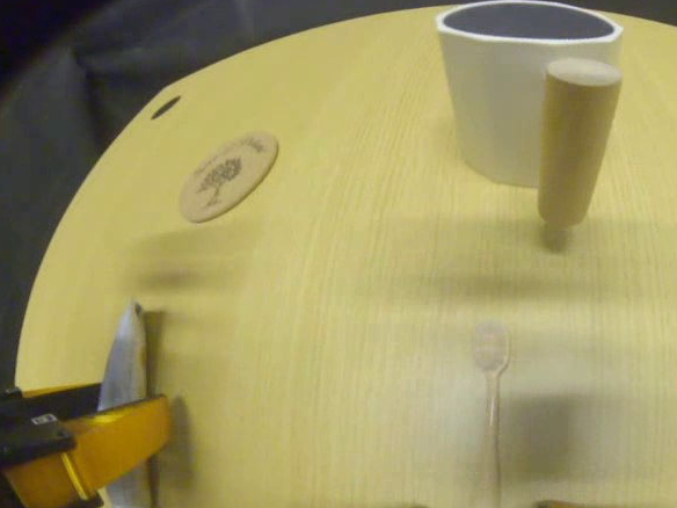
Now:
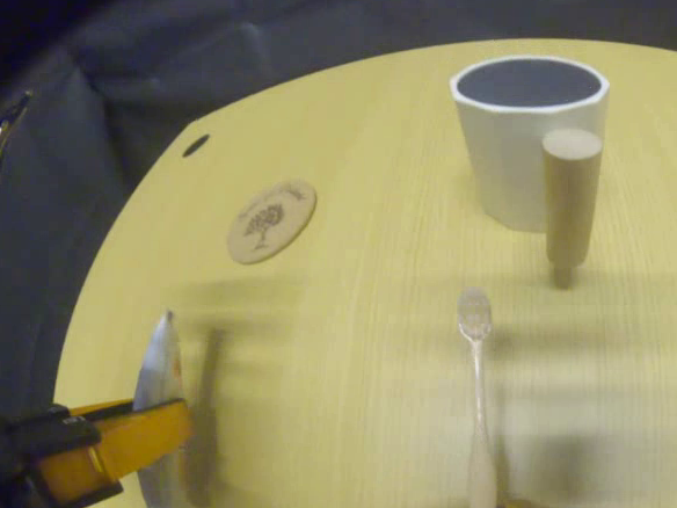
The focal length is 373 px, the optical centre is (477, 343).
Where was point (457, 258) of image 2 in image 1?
[432, 208]
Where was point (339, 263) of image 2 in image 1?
[298, 215]
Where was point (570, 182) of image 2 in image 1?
[578, 116]
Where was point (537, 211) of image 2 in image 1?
[527, 162]
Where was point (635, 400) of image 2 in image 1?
[633, 372]
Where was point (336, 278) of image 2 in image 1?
[295, 231]
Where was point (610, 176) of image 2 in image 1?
[604, 132]
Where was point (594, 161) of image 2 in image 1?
[610, 92]
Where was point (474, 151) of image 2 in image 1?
[458, 96]
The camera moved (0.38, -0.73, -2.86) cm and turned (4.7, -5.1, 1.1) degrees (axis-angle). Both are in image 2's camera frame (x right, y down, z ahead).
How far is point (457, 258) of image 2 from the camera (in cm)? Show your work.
Match in image 1: (432, 208)
Lens distortion: too large to triangulate
Estimated depth ~ 22.9 cm
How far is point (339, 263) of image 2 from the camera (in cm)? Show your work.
Match in image 1: (298, 215)
Lens distortion: too large to triangulate
Estimated depth ~ 23.8 cm
